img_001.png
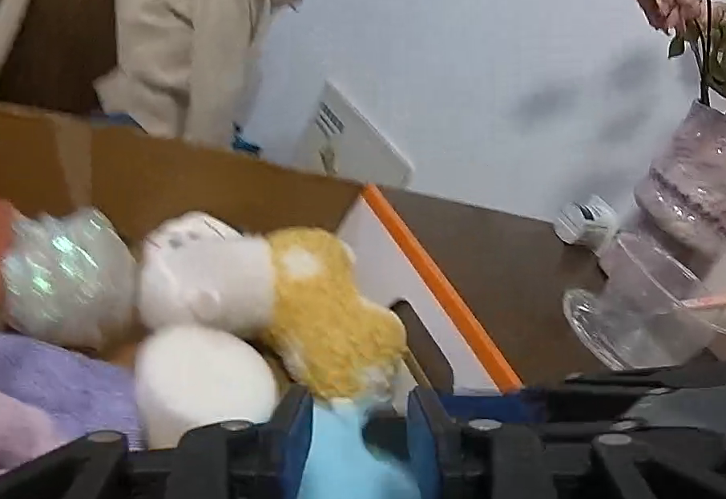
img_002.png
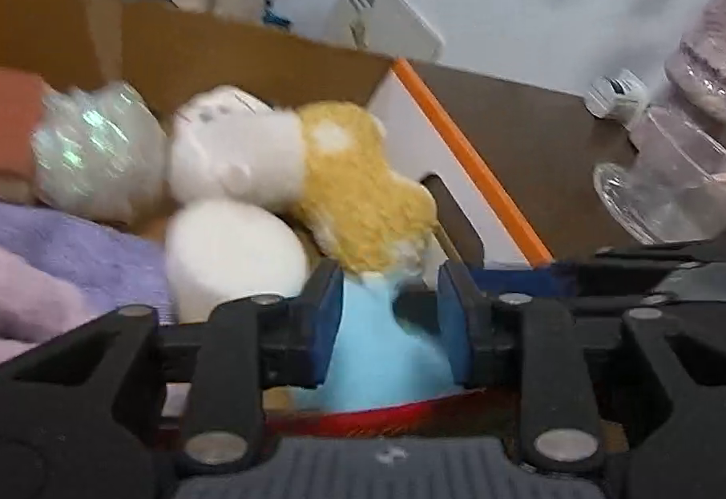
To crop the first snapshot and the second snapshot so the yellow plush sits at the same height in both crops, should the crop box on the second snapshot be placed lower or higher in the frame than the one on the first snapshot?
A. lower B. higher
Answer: B
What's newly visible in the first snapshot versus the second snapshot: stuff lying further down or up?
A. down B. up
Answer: B
